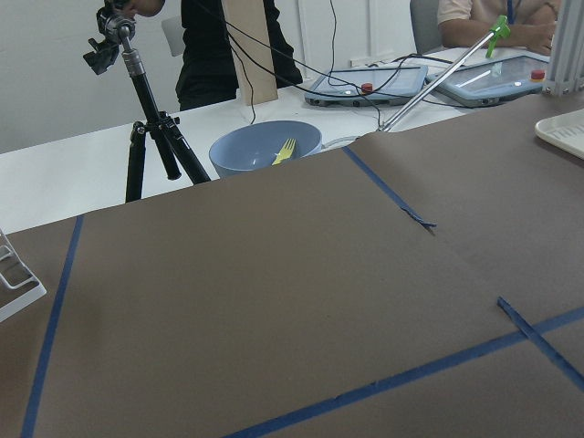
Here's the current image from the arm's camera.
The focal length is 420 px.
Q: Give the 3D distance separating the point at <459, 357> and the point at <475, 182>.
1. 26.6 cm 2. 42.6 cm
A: 1
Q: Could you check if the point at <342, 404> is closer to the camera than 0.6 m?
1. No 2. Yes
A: 2
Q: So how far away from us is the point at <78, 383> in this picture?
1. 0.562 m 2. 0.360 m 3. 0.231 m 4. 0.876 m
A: 2
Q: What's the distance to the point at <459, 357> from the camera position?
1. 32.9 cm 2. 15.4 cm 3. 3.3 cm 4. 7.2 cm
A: 1
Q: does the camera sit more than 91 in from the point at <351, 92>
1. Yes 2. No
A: 2
